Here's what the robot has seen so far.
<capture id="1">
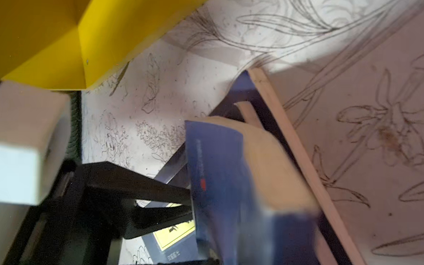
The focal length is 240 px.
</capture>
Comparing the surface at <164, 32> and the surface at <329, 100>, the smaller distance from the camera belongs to the surface at <329, 100>.
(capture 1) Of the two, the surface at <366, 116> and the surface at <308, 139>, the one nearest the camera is the surface at <366, 116>.
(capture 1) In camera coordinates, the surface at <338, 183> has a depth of 4.7 inches.
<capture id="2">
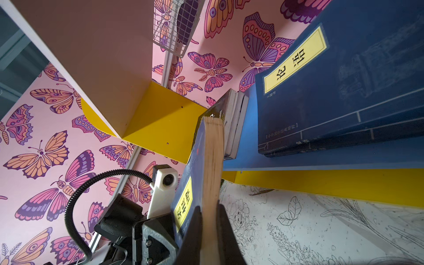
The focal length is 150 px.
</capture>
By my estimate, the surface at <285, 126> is 7.1 inches from the camera.
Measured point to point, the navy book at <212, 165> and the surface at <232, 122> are 9.0 inches apart.
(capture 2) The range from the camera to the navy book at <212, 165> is 4.0 inches.
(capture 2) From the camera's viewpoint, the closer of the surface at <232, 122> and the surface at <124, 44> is the surface at <124, 44>.
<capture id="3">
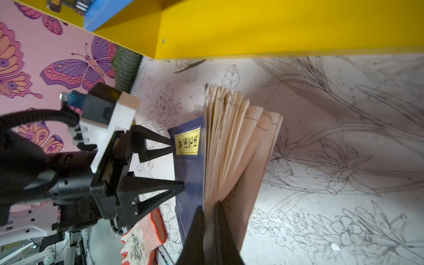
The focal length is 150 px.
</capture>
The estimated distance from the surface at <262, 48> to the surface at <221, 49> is 2.5 inches.
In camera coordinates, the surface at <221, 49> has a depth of 8.6 inches.
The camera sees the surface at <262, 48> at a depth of 6.9 inches.
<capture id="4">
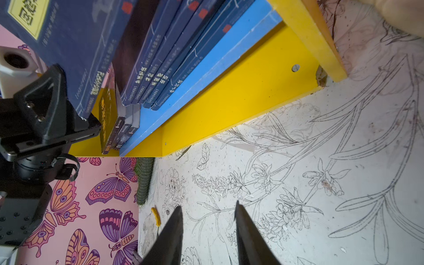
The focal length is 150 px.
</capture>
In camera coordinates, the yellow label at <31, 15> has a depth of 5.5 inches.
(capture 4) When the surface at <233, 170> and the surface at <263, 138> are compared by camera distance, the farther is the surface at <233, 170>.
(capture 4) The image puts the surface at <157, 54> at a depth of 5.2 inches.
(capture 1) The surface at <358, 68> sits 4.1 inches from the camera.
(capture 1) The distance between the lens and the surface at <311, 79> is 4.9 inches.
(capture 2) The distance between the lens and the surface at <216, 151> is 4.1 inches.
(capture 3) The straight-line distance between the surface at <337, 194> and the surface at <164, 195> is 7.5 inches.
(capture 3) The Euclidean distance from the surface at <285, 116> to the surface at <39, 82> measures 28.9 inches.
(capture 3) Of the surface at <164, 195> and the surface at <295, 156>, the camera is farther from the surface at <164, 195>.
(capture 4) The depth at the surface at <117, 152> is 17.3 inches.
